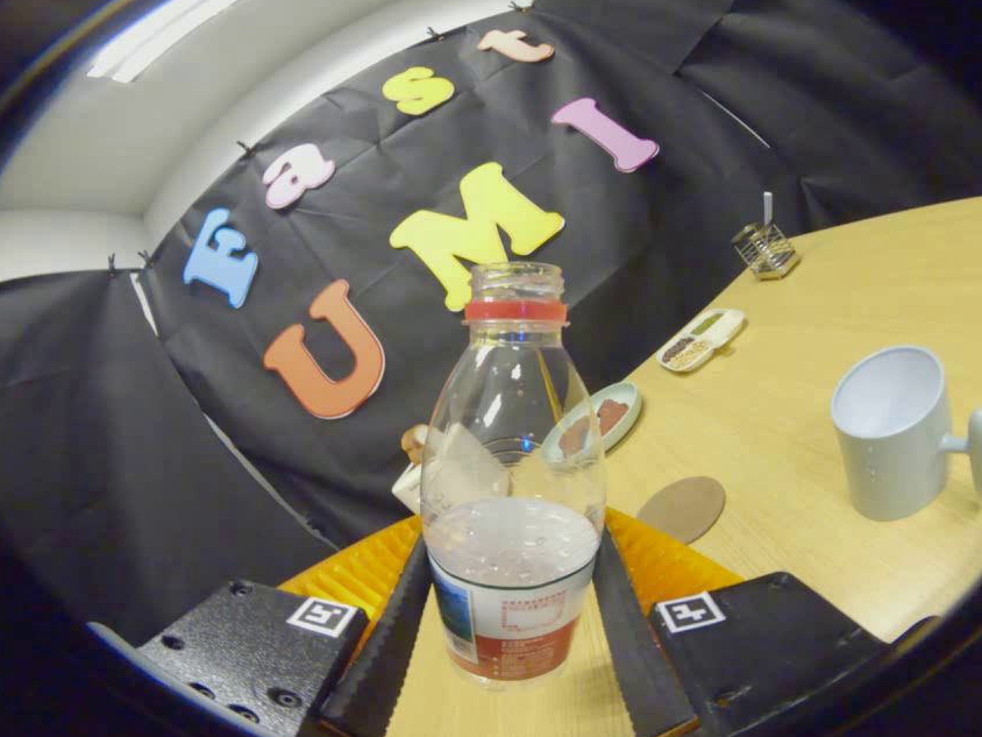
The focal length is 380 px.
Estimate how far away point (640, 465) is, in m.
0.434
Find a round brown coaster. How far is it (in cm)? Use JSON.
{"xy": [681, 510], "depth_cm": 30.3}
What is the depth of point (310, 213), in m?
0.811
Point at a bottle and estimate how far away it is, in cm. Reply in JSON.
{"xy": [511, 466], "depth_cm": 9.6}
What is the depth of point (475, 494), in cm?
9.5
